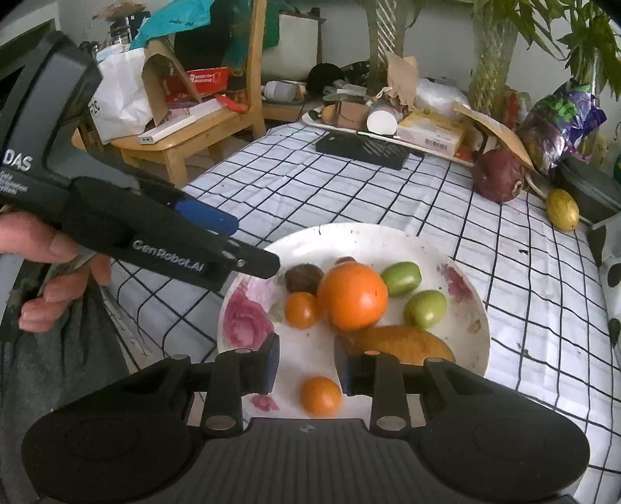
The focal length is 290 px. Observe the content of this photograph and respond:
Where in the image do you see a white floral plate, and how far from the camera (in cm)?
(458, 287), 22.1 cm

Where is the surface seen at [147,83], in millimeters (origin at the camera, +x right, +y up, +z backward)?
(-418, 488, -557)

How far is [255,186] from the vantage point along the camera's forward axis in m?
0.383

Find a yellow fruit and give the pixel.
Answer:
(562, 209)

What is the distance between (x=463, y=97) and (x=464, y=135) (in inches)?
4.63

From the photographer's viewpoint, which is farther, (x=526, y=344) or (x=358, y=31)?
(x=358, y=31)

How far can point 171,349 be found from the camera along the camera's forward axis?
22.1cm

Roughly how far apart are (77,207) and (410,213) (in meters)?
0.329

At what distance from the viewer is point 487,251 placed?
28.3 centimetres

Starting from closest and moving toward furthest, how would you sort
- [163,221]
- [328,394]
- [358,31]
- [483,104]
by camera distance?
[163,221]
[328,394]
[483,104]
[358,31]

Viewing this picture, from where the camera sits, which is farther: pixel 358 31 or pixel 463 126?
pixel 358 31

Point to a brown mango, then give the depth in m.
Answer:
(403, 342), 0.174 m

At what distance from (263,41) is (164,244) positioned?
0.993 m

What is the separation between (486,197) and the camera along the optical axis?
0.348 metres

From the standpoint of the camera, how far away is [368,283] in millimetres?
196

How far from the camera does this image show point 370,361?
9.6 centimetres

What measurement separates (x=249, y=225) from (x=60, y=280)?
0.738ft

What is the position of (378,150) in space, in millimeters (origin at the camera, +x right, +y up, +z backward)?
(112, 189, -420)

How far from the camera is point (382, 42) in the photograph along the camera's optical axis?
465 mm

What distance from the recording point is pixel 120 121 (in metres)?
0.640

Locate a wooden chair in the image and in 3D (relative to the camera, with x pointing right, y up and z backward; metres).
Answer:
(202,135), at (-0.299, 0.382, -0.725)

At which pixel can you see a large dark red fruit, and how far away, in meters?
[498,175], 0.308 meters

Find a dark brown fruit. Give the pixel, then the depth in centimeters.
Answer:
(304,277), 23.3 centimeters
